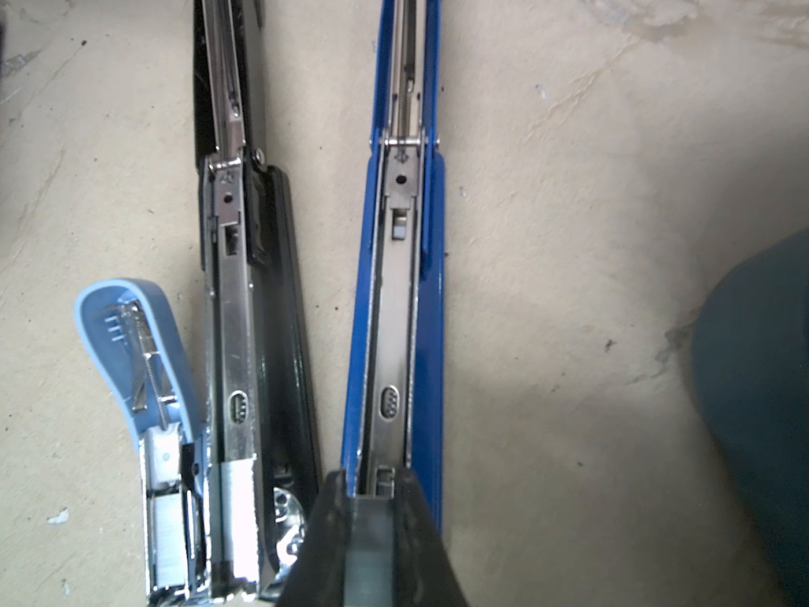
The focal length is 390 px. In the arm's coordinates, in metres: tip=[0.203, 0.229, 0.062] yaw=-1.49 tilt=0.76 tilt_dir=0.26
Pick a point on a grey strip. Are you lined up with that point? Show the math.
Grey strip: pixel (370, 553)
Going straight down, the gripper lands at: (365, 499)
Error right in the picture ≈ 0.002 m
Error up in the picture ≈ -0.007 m
Picture right, in the arm's axes = (cos(yaw), sin(yaw)) = (cos(-1.49), sin(-1.49)) = (0.081, -0.997)
Picture up, in the arm's axes = (-sin(yaw), cos(yaw)) = (0.997, 0.081)
Move = error right × picture right + error up × picture up = 0.002 × (0.081, -0.997) + (-0.007) × (0.997, 0.081) = (-0.007, -0.003) m
Goal = tip + move = (0.203, 0.229) + (-0.007, -0.003) = (0.196, 0.226) m
Distance to move = √((-0.007)² + (-0.003)²) = 0.008 m
Lined up (within 0.02 m)? 0.008 < 0.02, so yes
